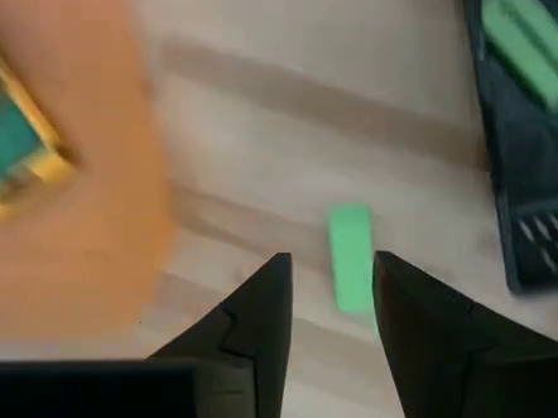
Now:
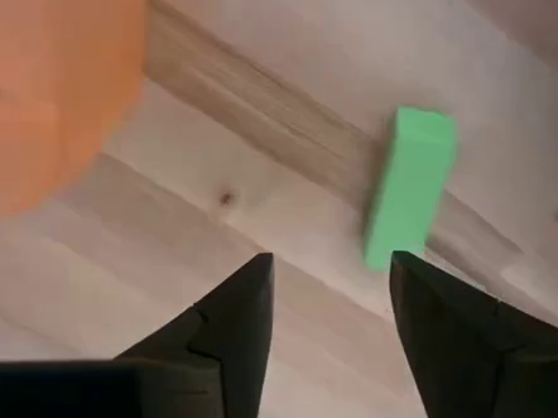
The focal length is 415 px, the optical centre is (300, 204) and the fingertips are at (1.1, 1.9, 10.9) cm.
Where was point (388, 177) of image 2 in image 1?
[333, 249]
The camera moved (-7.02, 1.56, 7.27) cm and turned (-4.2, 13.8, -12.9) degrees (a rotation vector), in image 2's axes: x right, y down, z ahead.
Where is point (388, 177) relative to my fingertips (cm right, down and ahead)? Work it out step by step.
In image 1: (333, 249)
Lens distortion: small
With the camera's turn undone = (333, 249) rotated by (4.2, -13.8, 12.9) degrees = (226, 214)
Parallax in x = 226 − 388 = -162 px
Pixels from centre = 226 − 300 = -74 px
Depth = (focal length × move right − pixels from centre × move ahead) ÷ parallax = (415 × (-7.02) − (-74) × 7.27) ÷ (-162) = (-2913.3 − (-537.98)) ÷ (-162) = -2375.32 ÷ (-162) = 14.7 cm
Right of the camera = (x − centre x) × depth ÷ focal length = (388 − 300) × 14.7 ÷ 415 = 3.1 cm
Down from the camera = (y − centre y) × depth ÷ focal length = (177 − 204) × 14.7 ÷ 415 = -1.0 cm
Offset = (right, down, depth) − fingertips = (3.1, -1.0, 14.7) − (1.1, 1.9, 10.9) = (2.0, -2.9, 3.8) cm
Is that point where the fingertips would close? no
